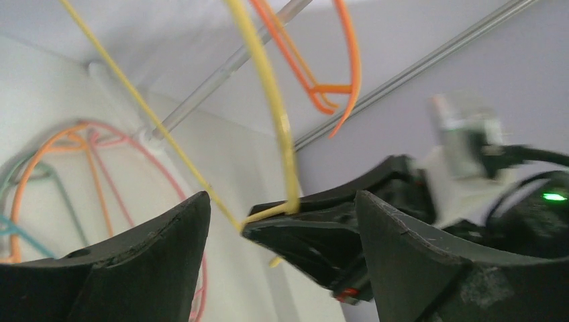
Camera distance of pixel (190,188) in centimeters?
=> 61.7cm
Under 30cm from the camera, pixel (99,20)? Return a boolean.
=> false
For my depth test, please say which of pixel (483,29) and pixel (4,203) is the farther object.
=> pixel (483,29)
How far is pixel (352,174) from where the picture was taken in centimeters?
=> 97.1cm
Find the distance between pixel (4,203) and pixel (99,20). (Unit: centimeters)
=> 33.2cm
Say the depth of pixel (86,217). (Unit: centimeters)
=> 43.9cm
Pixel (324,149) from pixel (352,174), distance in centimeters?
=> 14.4cm
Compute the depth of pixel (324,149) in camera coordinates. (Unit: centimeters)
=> 105.1cm
